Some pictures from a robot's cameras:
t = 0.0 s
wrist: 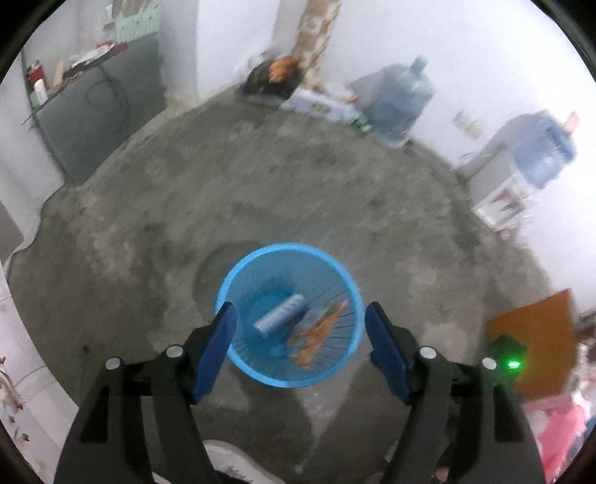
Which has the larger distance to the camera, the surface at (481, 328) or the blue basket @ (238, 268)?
the surface at (481, 328)
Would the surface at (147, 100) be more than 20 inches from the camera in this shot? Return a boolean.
true
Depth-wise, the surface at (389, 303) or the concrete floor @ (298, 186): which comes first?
the surface at (389, 303)
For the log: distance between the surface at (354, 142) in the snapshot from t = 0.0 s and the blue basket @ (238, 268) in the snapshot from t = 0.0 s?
32.3 inches
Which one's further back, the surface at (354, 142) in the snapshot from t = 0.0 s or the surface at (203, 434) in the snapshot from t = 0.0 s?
the surface at (354, 142) in the snapshot from t = 0.0 s
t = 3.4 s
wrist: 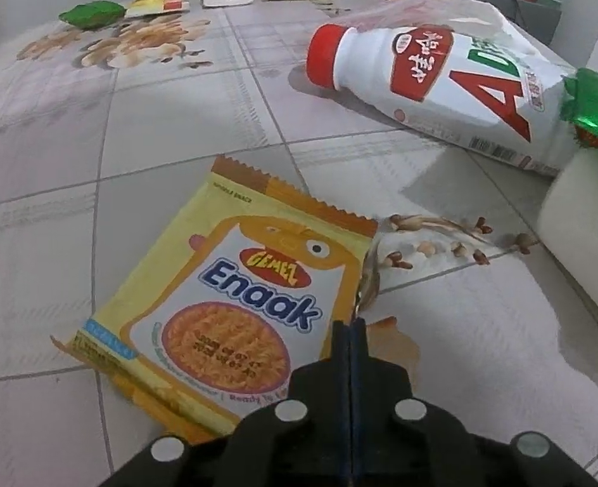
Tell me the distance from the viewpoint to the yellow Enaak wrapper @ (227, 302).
5.0 inches
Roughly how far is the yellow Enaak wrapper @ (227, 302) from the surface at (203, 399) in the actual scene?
1.4 inches
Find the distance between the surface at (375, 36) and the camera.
7.5 inches
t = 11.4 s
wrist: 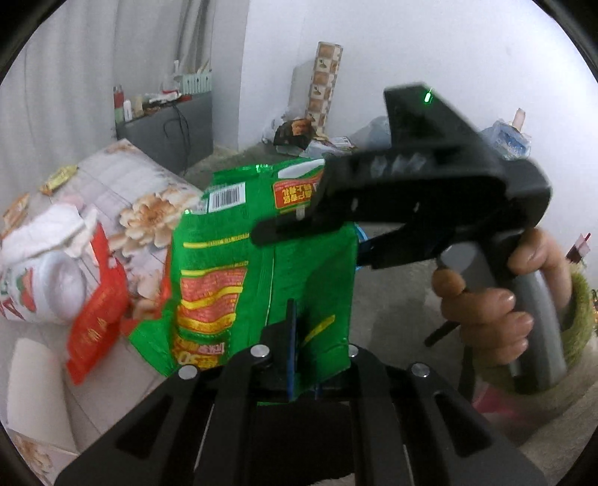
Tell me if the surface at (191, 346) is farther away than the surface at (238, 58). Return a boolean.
false
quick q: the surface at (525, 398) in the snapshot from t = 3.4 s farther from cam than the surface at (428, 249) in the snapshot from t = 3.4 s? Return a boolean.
false
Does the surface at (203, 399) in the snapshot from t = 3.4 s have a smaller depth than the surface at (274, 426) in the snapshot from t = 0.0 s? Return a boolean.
true
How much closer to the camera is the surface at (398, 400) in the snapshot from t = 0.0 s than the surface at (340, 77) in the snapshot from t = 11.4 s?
26.2 inches
